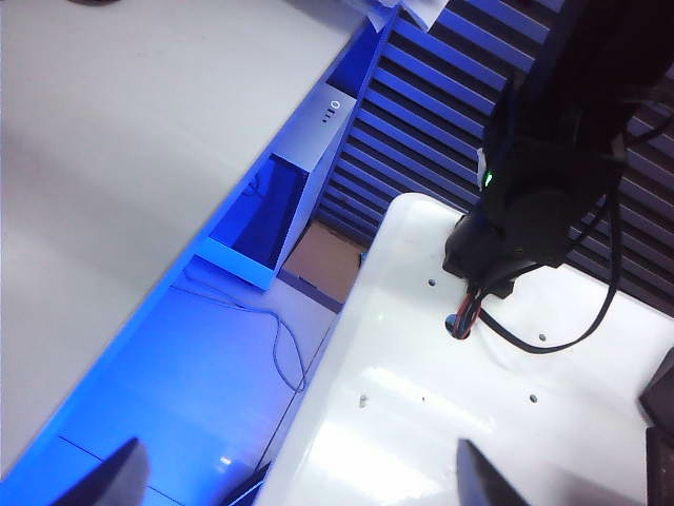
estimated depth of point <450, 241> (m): 0.362
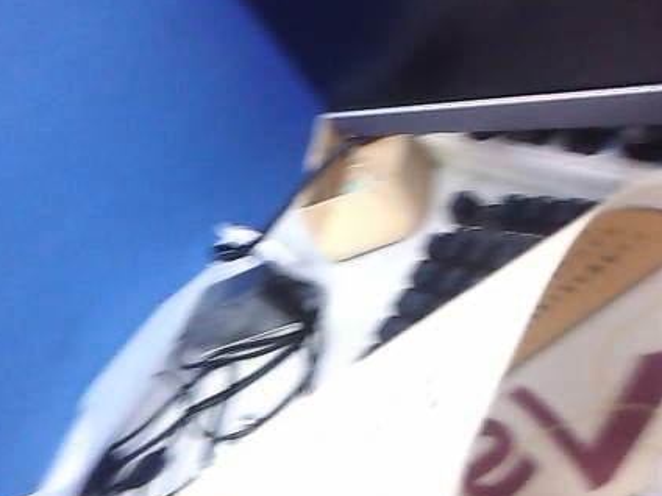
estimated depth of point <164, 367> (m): 0.558
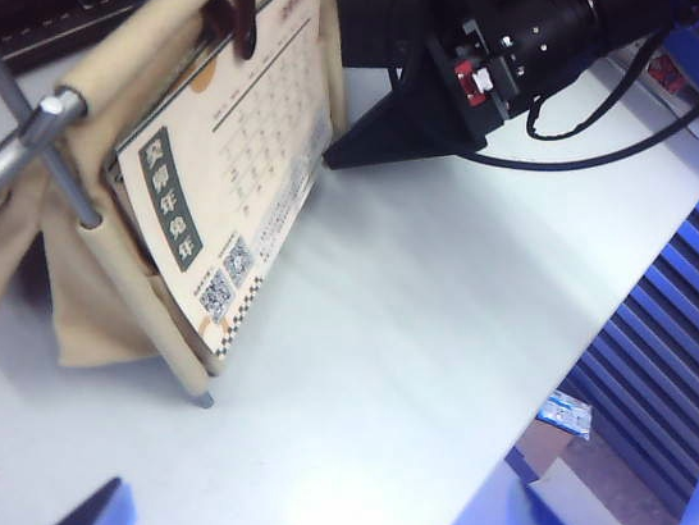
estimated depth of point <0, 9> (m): 0.306
